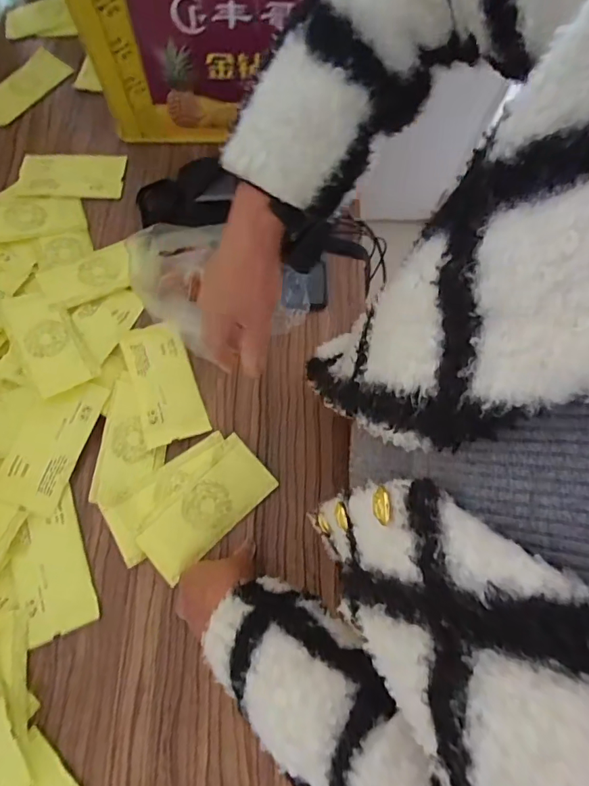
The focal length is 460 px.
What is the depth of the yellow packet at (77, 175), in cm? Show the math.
Opposite edges: (19, 172), (124, 178)
True size ≈ 18.4 cm
Apparent size = sqrt((124 - 19)^2 + (178 - 172)^2) = 105 px
Distance from the camera = focal length * true size / apparent size = 460 * 18.4 / 105 = 80.6 cm
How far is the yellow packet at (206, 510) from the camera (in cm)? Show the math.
Opposite edges: (149, 562), (258, 459)
True size ≈ 18.8 cm
Apparent size = sqrt((258 - 149)^2 + (562 - 459)^2) = 150 px
Distance from the camera = focal length * true size / apparent size = 460 * 18.8 / 150 = 57.7 cm
